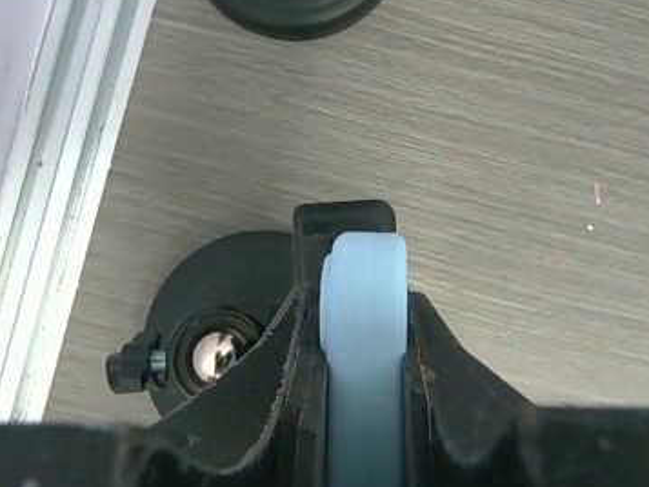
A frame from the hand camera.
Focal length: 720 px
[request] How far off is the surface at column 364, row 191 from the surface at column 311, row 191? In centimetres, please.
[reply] 2.7 centimetres
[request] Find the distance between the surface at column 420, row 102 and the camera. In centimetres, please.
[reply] 36.0 centimetres
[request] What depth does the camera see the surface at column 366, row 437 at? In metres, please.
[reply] 0.103 metres
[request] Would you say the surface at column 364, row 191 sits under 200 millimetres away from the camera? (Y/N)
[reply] N
